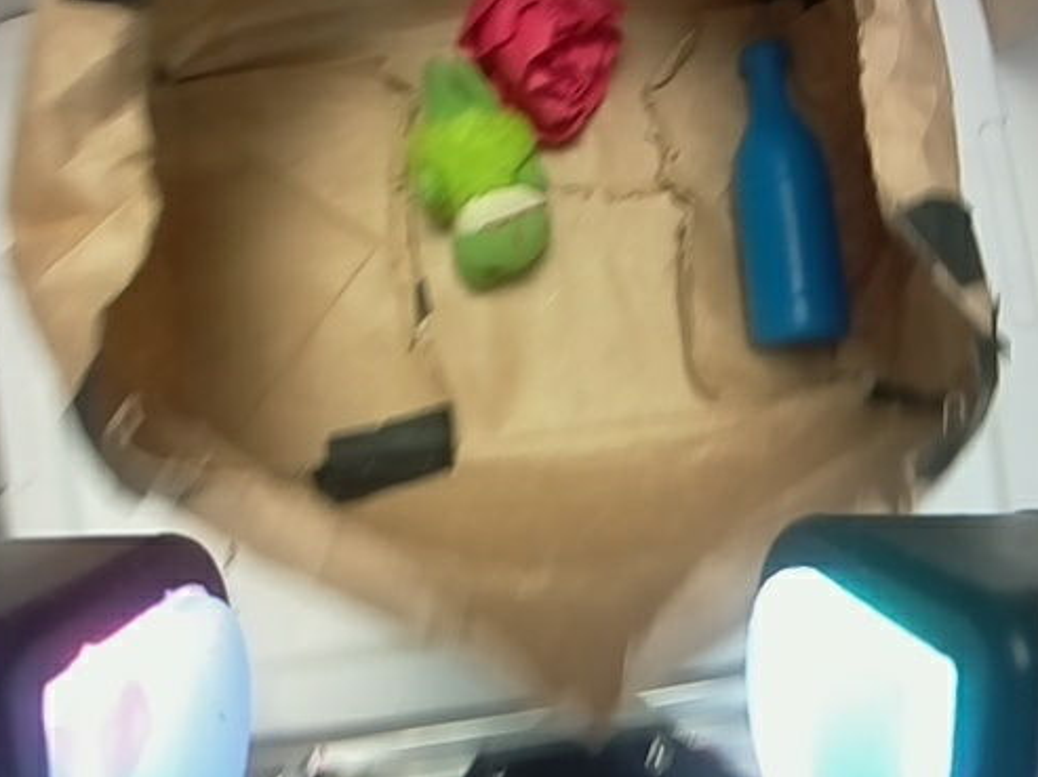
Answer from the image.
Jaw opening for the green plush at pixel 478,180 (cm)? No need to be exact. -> around 5 cm
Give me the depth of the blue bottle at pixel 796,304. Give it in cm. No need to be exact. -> around 23 cm
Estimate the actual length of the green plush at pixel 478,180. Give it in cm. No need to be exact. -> around 8 cm
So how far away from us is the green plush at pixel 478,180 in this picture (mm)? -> around 238 mm
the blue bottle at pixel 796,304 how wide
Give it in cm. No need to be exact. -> around 3 cm
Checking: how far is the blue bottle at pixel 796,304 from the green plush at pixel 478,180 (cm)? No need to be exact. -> around 12 cm
